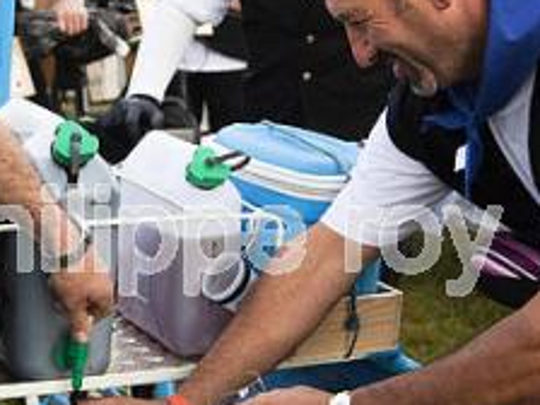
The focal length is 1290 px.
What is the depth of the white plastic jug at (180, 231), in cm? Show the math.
Opposite edges: (176, 136), (179, 359)
Real size ≈ 37.4 cm
Apparent size = √((179 − 176)² + (359 − 136)²) = 223 px
Depth = focal length × real size / apparent size = 1290 × 37.4 / 223 = 216.3 cm
